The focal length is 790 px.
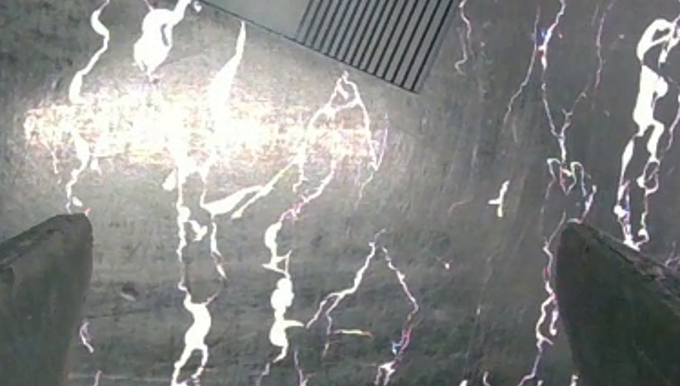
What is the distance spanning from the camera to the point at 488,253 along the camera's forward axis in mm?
342

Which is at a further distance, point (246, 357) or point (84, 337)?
point (246, 357)

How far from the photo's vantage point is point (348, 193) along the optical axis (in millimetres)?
303

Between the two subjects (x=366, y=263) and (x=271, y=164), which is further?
(x=366, y=263)

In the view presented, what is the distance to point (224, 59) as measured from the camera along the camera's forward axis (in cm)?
26.5

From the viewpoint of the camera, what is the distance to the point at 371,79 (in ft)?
0.954

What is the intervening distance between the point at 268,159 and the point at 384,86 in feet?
0.170

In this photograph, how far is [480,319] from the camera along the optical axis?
0.353 meters

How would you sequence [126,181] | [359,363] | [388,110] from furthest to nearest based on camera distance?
[359,363] → [388,110] → [126,181]

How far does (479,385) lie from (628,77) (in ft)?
0.502

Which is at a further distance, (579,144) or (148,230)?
(579,144)

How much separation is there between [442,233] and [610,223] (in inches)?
3.55

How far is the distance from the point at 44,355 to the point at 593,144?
0.898 feet

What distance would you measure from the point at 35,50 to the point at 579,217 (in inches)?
9.43

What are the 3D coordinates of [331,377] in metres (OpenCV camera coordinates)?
(-0.003, 0.075, 0.330)

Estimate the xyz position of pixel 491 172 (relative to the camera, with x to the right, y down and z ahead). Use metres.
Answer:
(0.063, -0.009, 0.328)

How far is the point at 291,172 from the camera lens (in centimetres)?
29.0

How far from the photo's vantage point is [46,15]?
0.238 metres

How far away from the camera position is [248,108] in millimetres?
275

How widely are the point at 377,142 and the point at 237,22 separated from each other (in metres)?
0.073

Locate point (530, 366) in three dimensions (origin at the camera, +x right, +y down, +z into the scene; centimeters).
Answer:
(8.9, 8.1, 37.5)

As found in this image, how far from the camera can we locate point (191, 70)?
0.262 metres

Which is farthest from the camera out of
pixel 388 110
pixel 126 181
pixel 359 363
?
pixel 359 363
